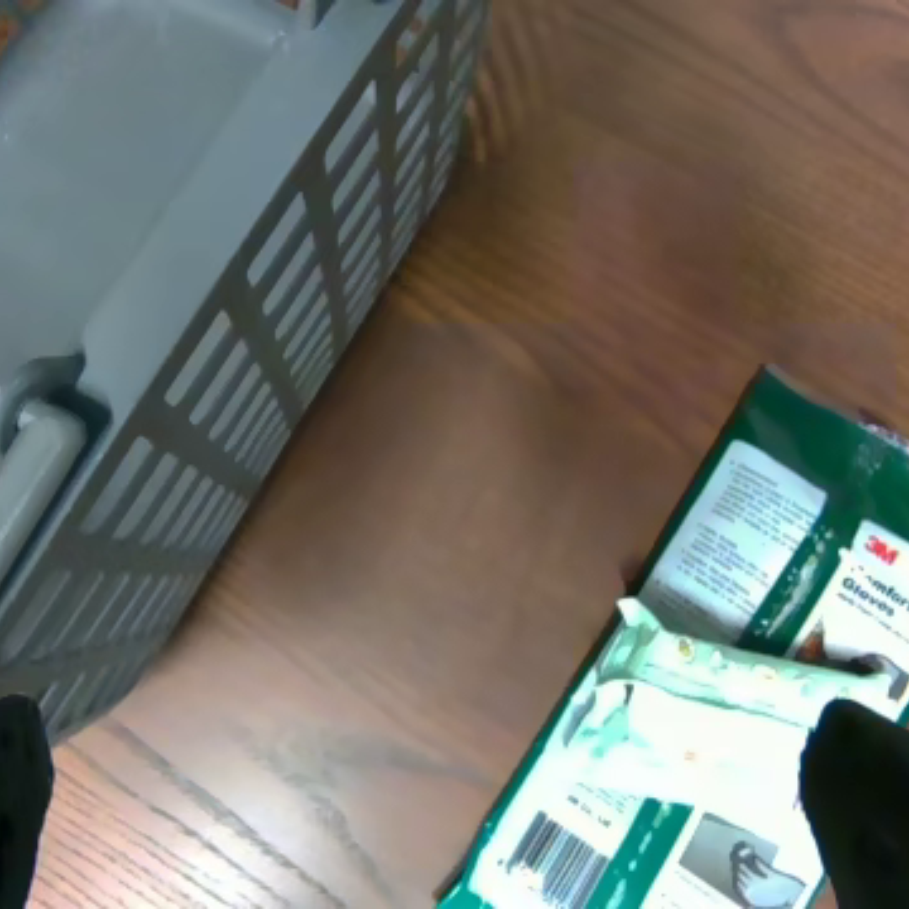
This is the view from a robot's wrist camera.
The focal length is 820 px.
Which vertical way does the arm shift, in its camera's picture, to aim straight at the grey basket at (109, 329)? Up.
The green-and-white pack at (791, 629) — how far ahead of the fingertips along the approach axis, in centimetres? 23.1 cm.
How far do the fingertips need to slide left or right to match up with the grey basket at (109, 329), in centimetres? 5.2 cm to the left.
What's the remaining forward stroke to the grey basket at (109, 329), in centimetres? 6.4 cm.
Relative to the TCP, is the green-and-white pack at (791, 629) off to the right? (yes/no) Yes.
